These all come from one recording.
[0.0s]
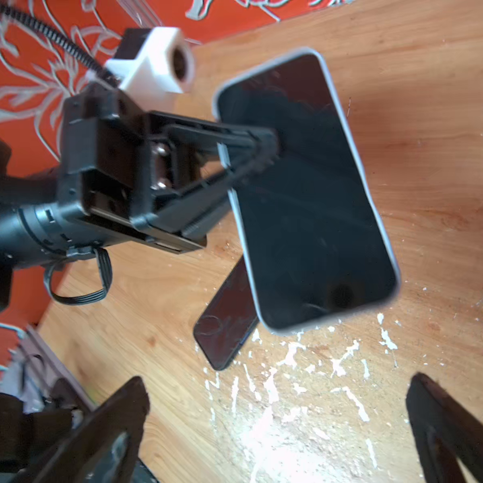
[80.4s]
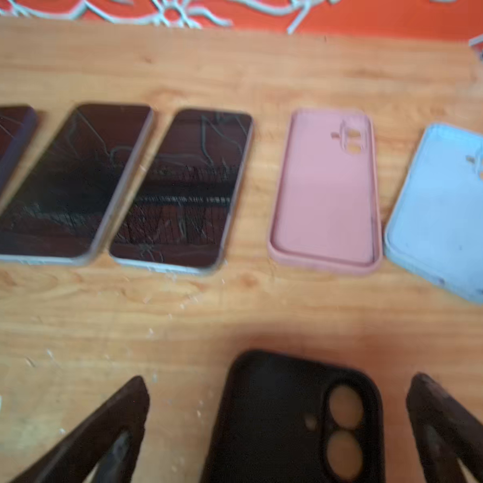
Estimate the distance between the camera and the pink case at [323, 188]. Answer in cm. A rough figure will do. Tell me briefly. Around 20cm.
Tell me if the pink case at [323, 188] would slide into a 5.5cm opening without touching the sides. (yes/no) no
